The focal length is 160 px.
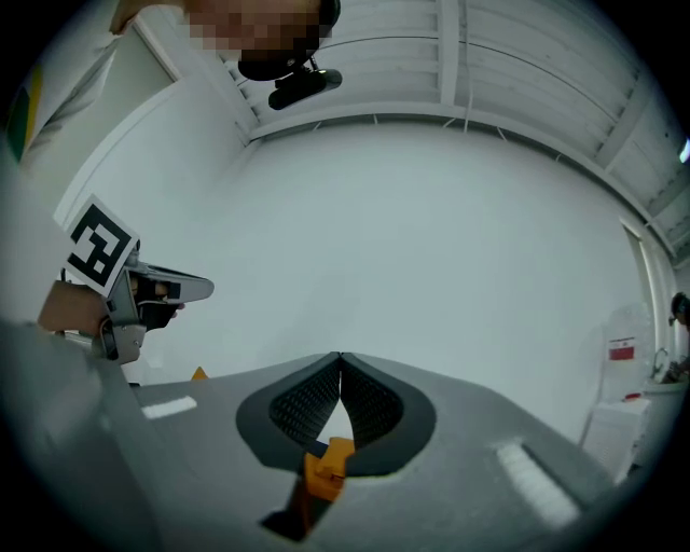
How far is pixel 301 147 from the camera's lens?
1116 mm

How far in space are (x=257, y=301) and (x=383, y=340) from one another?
569mm

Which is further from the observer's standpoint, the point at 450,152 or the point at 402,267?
the point at 450,152

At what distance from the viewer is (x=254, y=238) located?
83.1 cm

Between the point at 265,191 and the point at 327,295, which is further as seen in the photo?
the point at 265,191

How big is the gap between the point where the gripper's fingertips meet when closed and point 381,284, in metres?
0.523

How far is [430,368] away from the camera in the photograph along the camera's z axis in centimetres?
46.3

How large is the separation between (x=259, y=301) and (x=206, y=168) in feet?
4.580

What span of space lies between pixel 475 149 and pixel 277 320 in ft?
5.233

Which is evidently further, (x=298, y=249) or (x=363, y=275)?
(x=298, y=249)

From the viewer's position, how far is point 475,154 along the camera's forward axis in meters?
0.751

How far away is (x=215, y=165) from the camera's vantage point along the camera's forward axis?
1.099m

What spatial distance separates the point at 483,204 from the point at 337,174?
0.816 metres

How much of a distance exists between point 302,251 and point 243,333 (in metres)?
0.468

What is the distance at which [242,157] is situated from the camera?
1264 millimetres

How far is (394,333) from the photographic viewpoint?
21.05 inches

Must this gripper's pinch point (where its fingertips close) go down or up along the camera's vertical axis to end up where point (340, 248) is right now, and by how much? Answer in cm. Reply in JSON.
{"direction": "up", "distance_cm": 16.5}

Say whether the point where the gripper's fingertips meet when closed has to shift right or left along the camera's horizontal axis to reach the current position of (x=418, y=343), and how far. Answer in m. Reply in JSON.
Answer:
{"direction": "right", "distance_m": 0.263}

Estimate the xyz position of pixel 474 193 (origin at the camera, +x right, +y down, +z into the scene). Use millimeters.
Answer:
(677, -418, 658)

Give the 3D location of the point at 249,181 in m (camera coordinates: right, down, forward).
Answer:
(-0.750, -0.736, 1.085)

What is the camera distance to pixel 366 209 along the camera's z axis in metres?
0.747

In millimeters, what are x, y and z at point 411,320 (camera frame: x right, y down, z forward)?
(237, 164, 538)

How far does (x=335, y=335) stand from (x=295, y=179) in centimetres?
96.8

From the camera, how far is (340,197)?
80.8 centimetres

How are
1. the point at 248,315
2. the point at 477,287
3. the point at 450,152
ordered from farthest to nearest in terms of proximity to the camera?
the point at 450,152 > the point at 248,315 > the point at 477,287

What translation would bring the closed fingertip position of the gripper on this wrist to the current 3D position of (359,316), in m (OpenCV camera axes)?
(0.064, 0.102, 0.476)

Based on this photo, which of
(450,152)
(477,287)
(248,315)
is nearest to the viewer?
(477,287)
